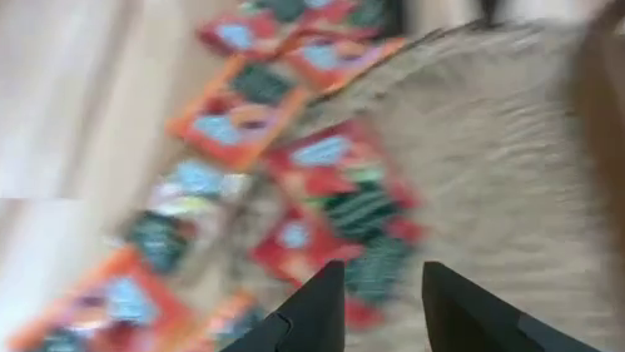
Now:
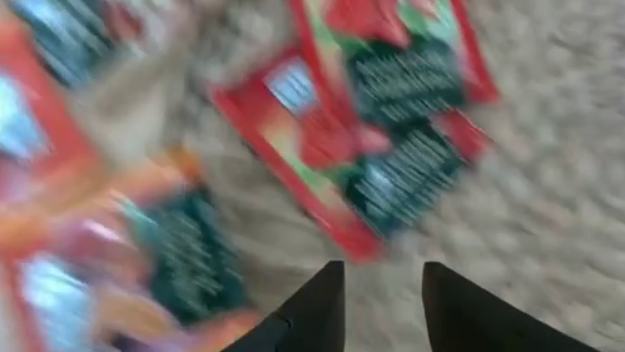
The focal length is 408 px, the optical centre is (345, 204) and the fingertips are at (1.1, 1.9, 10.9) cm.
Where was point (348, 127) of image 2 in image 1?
[334, 247]
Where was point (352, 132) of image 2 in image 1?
[336, 249]
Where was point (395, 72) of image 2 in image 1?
[353, 206]
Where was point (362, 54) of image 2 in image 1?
[332, 202]
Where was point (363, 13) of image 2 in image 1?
[327, 180]
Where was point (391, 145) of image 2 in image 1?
[362, 249]
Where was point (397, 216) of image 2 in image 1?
[377, 291]
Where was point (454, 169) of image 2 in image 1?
[405, 253]
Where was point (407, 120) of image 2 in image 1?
[368, 232]
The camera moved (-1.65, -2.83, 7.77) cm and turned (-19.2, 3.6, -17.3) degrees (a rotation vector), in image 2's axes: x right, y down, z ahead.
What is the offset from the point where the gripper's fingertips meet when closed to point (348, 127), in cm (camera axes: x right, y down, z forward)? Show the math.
In image 1: (334, 247)
Lens distortion: small
Without the rotation = (334, 247) rotated by (19.2, -3.6, 17.3) degrees = (316, 101)
Shift in x = 316 - 348 = -32 px
Pixels from centre = 316 - 345 = -29 px
Depth = (focal length * move right - pixels from centre * move ahead) / shift = (408 * (-1.65) - (-29) * 7.77) / (-32) = (-673.2 - (-225.33)) / (-32) = -447.87 / (-32) = 14.0 cm
Right of the camera = (x - centre x) * depth / focal length = (348 - 345) * 14.0 / 408 = 0.1 cm
Down from the camera = (y - centre y) * depth / focal length = (127 - 204) * 14.0 / 408 = -2.6 cm
From the fingertips = (right, down, depth) - fingertips = (0.1, -2.6, 14.0) - (1.1, 1.9, 10.9) = (-1.0, -4.5, 3.1) cm
Between the fingers? no
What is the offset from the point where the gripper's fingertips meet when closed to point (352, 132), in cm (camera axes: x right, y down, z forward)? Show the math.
In image 1: (336, 249)
Lens distortion: small
Without the rotation = (336, 249) rotated by (19.2, -3.6, 17.3) degrees = (318, 104)
Shift in x = 318 - 352 = -34 px
Pixels from centre = 318 - 345 = -27 px
Depth = (focal length * move right - pixels from centre * move ahead) / shift = (408 * (-1.65) - (-27) * 7.77) / (-34) = (-673.2 - (-209.79)) / (-34) = -463.41 / (-34) = 13.6 cm
Right of the camera = (x - centre x) * depth / focal length = (352 - 345) * 13.6 / 408 = 0.2 cm
Down from the camera = (y - centre y) * depth / focal length = (132 - 204) * 13.6 / 408 = -2.4 cm
From the fingertips = (right, down, depth) - fingertips = (0.2, -2.4, 13.6) - (1.1, 1.9, 10.9) = (-0.9, -4.3, 2.7) cm
Between the fingers? no
